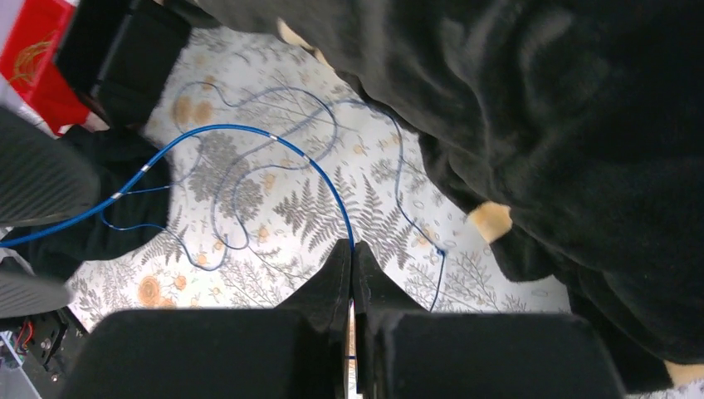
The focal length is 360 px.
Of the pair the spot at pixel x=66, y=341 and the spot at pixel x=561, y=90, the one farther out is the spot at pixel x=66, y=341.
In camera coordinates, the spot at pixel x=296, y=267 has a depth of 37.6 centimetres.
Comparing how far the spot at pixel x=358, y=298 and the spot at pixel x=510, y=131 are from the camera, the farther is the spot at pixel x=510, y=131.
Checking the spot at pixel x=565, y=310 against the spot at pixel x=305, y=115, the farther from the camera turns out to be the spot at pixel x=305, y=115.
